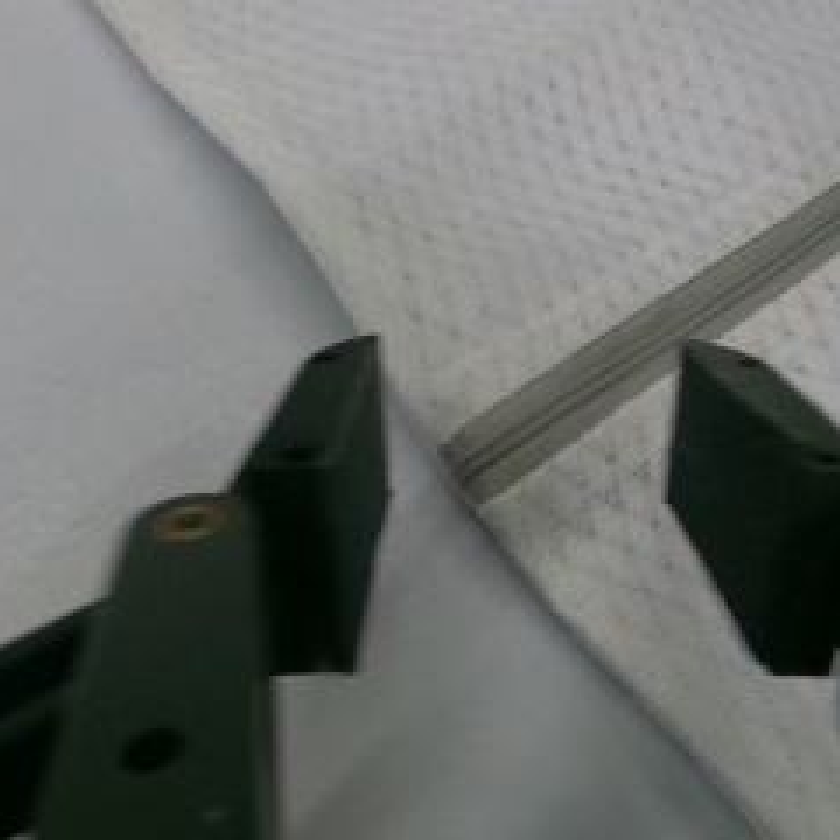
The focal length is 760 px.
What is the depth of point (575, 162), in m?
0.163
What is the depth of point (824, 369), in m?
0.146
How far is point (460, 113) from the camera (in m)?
0.166
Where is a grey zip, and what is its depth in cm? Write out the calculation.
Location: (768, 264)
Edge pixels: (789, 217), (823, 265)
Apparent size = √((823 - 789)² + (265 - 217)²) = 59 px
Actual size ≈ 1.3 cm
Distance = focal length · actual size / apparent size = 760 · 1.3 / 59 = 16.7 cm
